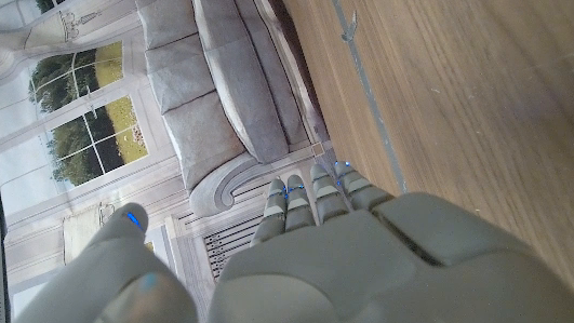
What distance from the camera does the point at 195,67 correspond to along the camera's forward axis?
583 millimetres

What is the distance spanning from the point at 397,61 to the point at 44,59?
0.858 m

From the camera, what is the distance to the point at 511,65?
132mm

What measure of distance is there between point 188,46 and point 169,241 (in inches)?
17.75

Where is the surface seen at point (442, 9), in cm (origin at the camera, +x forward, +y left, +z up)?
(16.5, -9.7, 8.8)

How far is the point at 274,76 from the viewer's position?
1.928ft

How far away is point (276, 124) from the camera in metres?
0.569

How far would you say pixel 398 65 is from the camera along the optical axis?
0.230 metres

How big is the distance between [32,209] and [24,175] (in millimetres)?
83

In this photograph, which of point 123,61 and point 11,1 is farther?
point 11,1

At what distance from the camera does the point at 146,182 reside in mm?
557

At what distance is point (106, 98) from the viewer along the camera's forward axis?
0.566m

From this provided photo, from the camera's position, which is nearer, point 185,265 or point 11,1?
point 185,265

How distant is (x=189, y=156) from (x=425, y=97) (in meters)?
0.499

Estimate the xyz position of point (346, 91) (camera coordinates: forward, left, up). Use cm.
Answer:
(38.4, -8.9, 9.9)

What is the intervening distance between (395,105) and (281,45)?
0.428 metres

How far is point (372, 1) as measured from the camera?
244 millimetres

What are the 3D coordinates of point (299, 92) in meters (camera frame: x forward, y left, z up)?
(0.582, -0.028, 0.151)

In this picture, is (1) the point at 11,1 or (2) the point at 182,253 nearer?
(2) the point at 182,253

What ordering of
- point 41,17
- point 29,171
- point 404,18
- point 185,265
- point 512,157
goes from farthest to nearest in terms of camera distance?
point 41,17 > point 29,171 > point 185,265 > point 404,18 > point 512,157

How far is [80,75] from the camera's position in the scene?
22.75 inches

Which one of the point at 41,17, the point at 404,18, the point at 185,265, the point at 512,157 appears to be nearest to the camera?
the point at 512,157

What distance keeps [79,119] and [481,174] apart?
0.769 metres
